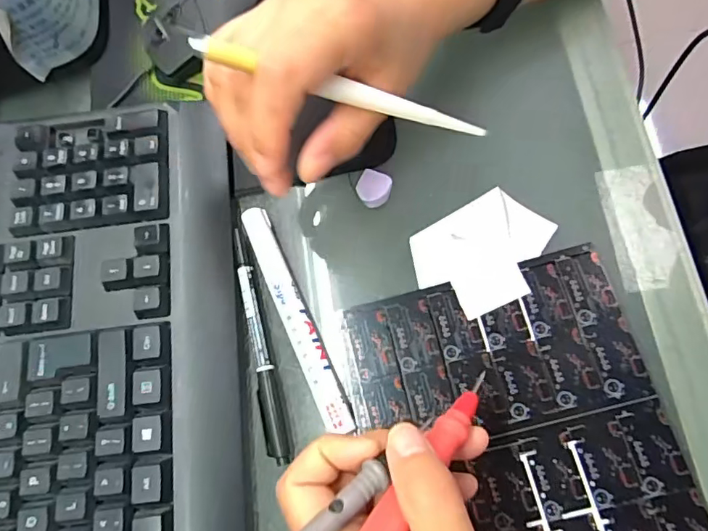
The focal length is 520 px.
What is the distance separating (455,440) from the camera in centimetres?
21.8

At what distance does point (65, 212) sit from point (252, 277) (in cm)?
11.8

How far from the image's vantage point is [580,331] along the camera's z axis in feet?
0.897

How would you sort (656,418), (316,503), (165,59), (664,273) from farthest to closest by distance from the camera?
1. (165,59)
2. (664,273)
3. (656,418)
4. (316,503)

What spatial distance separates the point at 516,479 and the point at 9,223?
32.0 cm

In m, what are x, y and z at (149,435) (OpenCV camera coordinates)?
(-0.107, 0.089, 0.274)

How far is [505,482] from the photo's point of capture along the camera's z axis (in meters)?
0.259

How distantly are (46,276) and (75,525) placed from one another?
13.6cm

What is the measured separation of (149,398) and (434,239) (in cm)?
17.8

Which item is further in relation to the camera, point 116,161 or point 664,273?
point 116,161

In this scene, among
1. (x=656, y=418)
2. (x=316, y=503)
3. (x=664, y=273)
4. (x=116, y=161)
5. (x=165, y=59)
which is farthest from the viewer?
(x=165, y=59)

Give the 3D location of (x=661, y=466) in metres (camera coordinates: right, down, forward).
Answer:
(0.146, 0.096, 0.249)

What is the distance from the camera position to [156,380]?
0.284 m

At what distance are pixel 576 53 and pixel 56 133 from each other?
1.118 ft

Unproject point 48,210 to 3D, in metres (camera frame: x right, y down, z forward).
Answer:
(-0.183, -0.033, 0.314)

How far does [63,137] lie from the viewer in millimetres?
339

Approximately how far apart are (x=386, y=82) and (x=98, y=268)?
19.8 centimetres

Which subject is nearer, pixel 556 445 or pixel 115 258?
pixel 556 445

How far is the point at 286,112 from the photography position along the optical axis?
20.7cm

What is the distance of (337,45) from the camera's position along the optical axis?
0.676 ft

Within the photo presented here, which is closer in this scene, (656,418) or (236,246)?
(656,418)

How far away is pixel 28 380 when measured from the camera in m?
0.285

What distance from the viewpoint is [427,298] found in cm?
29.0
